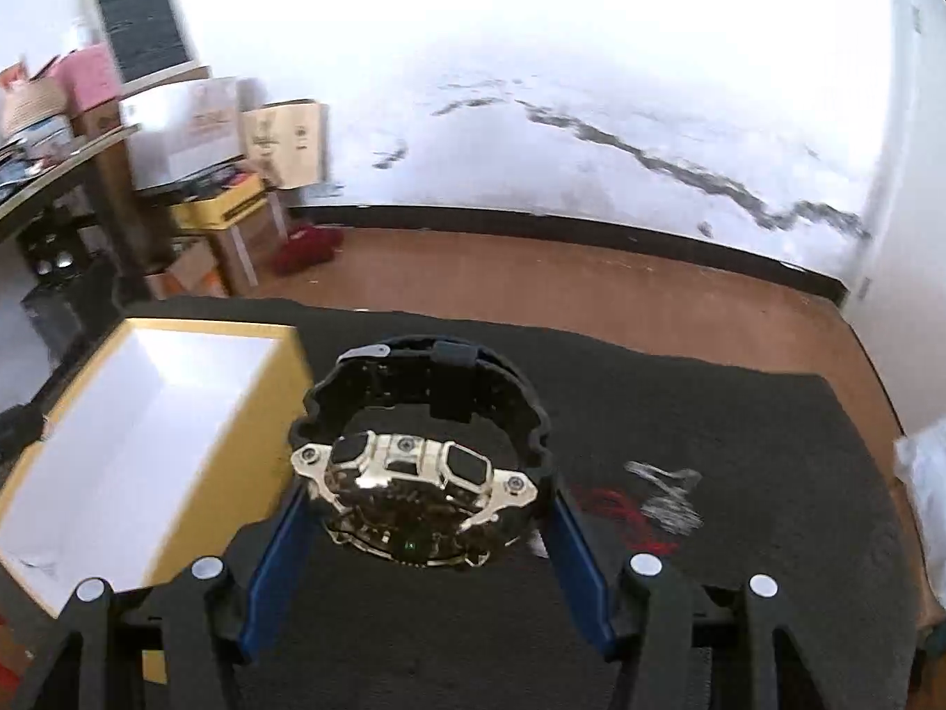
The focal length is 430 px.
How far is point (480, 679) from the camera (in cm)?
24.2
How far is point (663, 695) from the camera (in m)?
0.042
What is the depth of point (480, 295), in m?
1.324
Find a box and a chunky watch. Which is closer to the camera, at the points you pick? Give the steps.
Box: pixel (165, 450), depth ≈ 39.8 cm
Chunky watch: pixel (400, 497), depth ≈ 8.6 cm
Depths: 8.6 < 39.8
Answer: chunky watch
